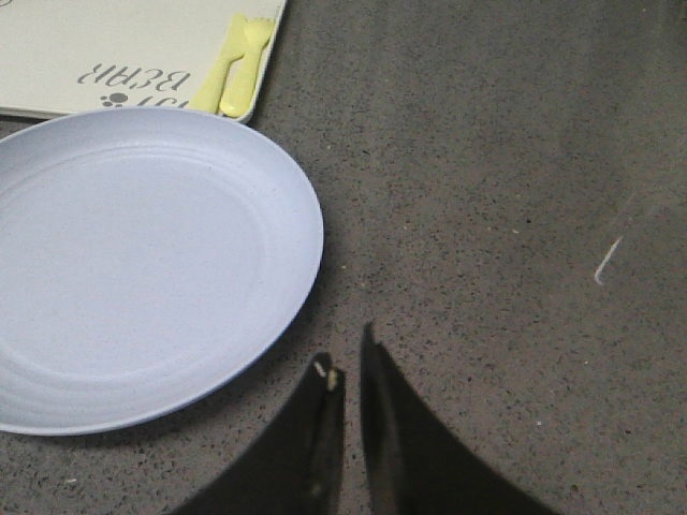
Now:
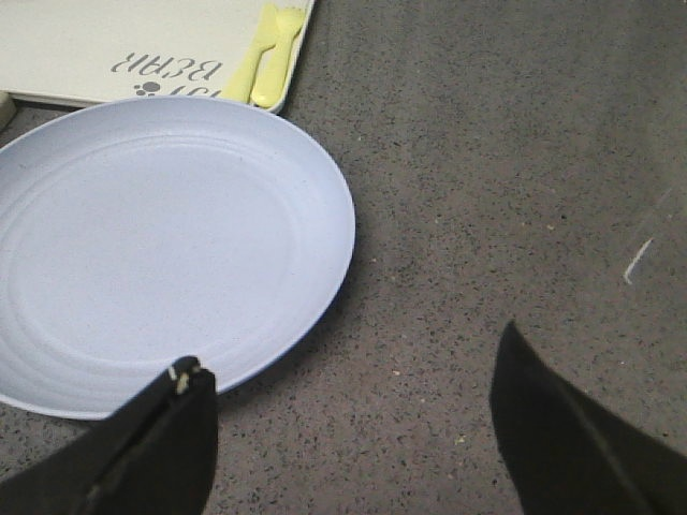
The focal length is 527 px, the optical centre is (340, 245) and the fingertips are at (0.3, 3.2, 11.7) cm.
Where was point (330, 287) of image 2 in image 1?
[299, 295]
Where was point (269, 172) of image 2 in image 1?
[238, 181]
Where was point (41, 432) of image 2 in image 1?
[5, 450]
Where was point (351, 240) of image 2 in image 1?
[319, 248]
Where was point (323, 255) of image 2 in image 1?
[292, 264]
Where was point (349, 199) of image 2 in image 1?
[317, 207]
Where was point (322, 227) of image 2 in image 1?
[291, 236]
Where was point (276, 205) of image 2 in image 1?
[245, 214]
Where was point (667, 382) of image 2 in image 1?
[629, 380]
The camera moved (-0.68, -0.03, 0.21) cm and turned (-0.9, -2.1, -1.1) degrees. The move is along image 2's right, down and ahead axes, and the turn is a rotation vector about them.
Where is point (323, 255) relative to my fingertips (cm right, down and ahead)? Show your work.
Match in image 1: (292, 264)
Lens distortion: small
Corrected for the turn = (292, 264) rotated by (0.9, 2.1, 1.1) degrees = (311, 255)
Disparity in x = 311 - 323 = -12 px
Pixels from centre = 311 - 340 = -29 px
Depth = (focal length * move right - pixels from centre * move ahead) / disparity = (527 * (-0.68) - (-29) * 0.21) / (-12) = (-358.36 - (-6.09)) / (-12) = -352.27 / (-12) = 29.4 cm
Right of the camera = (x - centre x) * depth / focal length = (323 - 340) * 29.4 / 527 = -0.9 cm
Down from the camera = (y - centre y) * depth / focal length = (255 - 245) * 29.4 / 527 = 0.6 cm
From the fingertips = (right, down, depth) - fingertips = (-0.9, 0.6, 29.4) - (0.3, 3.2, 11.7) = (-1.2, -2.6, 17.7) cm
Would the fingertips close on that exact spot? no
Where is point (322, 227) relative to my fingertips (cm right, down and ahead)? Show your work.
Match in image 1: (291, 236)
Lens distortion: small
Corrected for the turn = (291, 236) rotated by (0.9, 2.1, 1.1) degrees = (311, 227)
Disparity in x = 311 - 322 = -11 px
Pixels from centre = 311 - 340 = -29 px
Depth = (focal length * move right - pixels from centre * move ahead) / disparity = (527 * (-0.68) - (-29) * 0.21) / (-11) = (-358.36 - (-6.09)) / (-11) = -352.27 / (-11) = 32.0 cm
Right of the camera = (x - centre x) * depth / focal length = (322 - 340) * 32.0 / 527 = -1.1 cm
Down from the camera = (y - centre y) * depth / focal length = (227 - 245) * 32.0 / 527 = -1.1 cm
From the fingertips = (right, down, depth) - fingertips = (-1.1, -1.1, 32.0) - (0.3, 3.2, 11.7) = (-1.4, -4.3, 20.3) cm
Would the fingertips close on that exact spot? no
